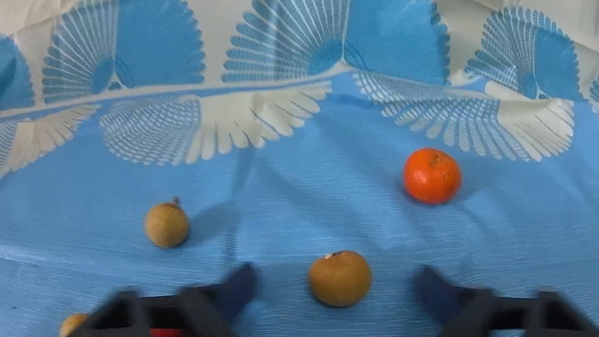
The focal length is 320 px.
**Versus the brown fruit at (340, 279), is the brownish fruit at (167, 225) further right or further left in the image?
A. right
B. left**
B

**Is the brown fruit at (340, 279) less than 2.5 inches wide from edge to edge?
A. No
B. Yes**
B

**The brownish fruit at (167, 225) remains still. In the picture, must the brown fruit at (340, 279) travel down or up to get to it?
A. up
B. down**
A

